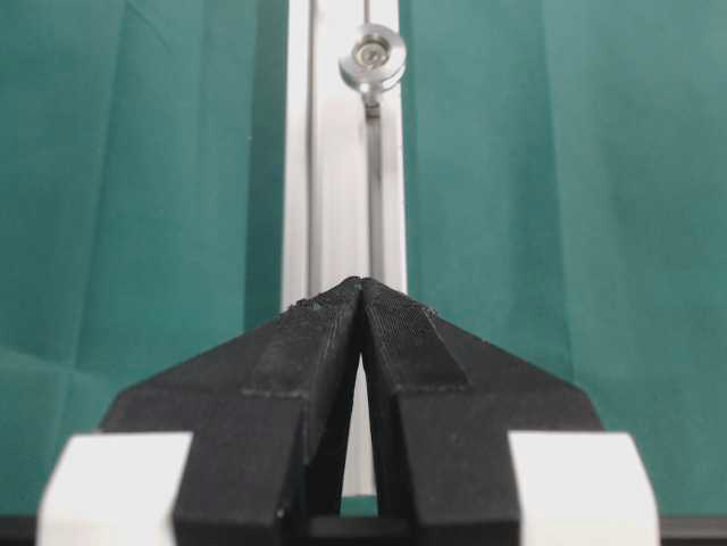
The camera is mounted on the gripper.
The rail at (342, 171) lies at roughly 13 in from the camera.
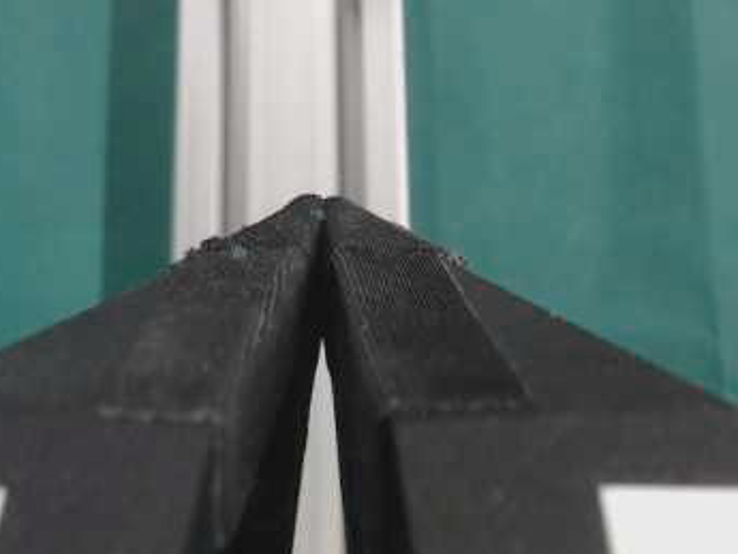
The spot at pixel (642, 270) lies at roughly 12 in from the camera.
